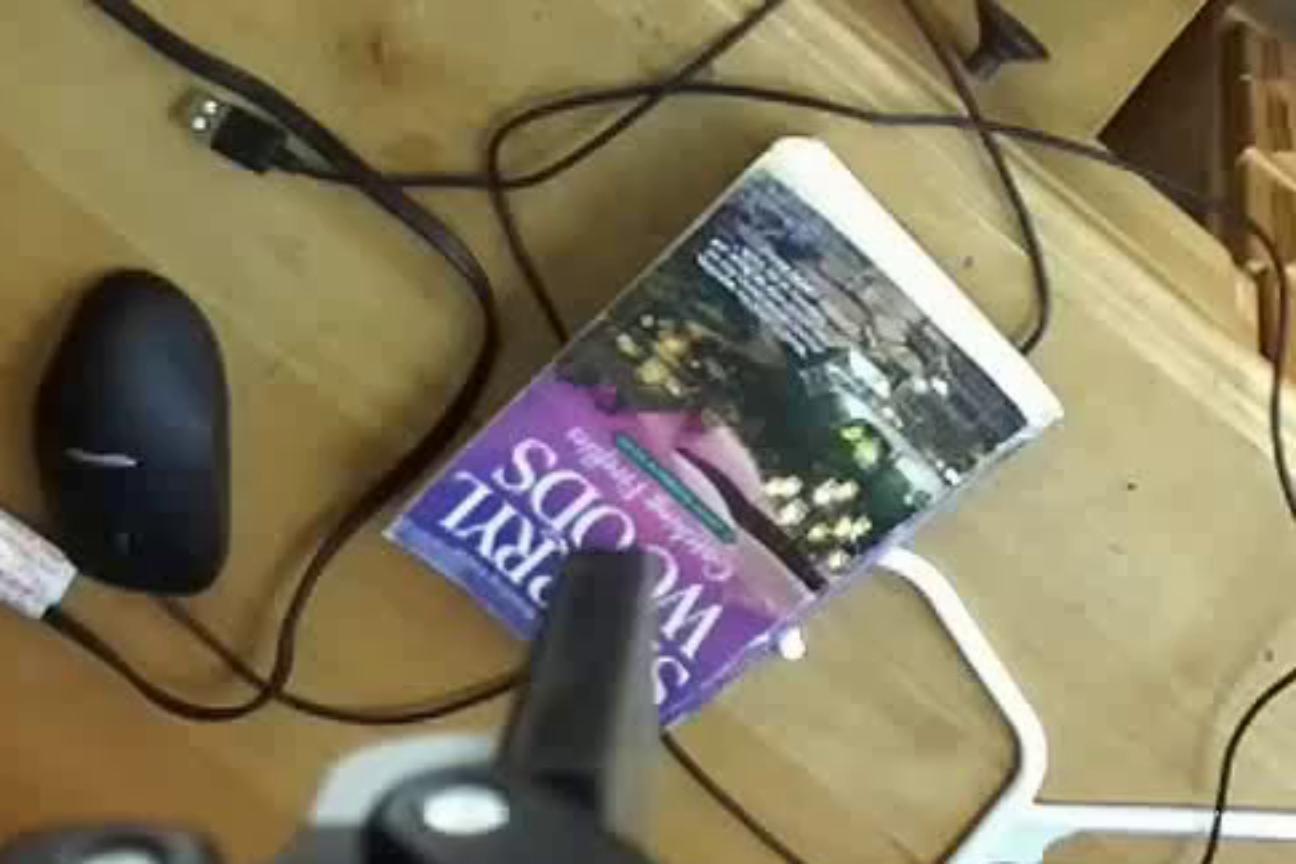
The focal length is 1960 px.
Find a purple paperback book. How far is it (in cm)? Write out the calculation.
Pixel: (748, 436)
Edges: (590, 323), (846, 587)
Apparent size = √((846 − 590)² + (587 − 323)²) = 368 px
Physical size ≈ 9.9 cm
Depth = focal length × physical size ÷ apparent size = 1960 × 9.9 ÷ 368 = 52.7 cm
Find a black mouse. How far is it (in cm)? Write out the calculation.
Pixel: (134, 436)
Edges: (132, 270), (132, 590)
Apparent size = 590 − 270 = 320 px
Physical size ≈ 9.6 cm
Depth = focal length × physical size ÷ apparent size = 1960 × 9.6 ÷ 320 = 58.8 cm
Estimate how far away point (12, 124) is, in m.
0.538
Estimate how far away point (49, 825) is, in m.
0.638
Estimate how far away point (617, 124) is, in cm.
50.9
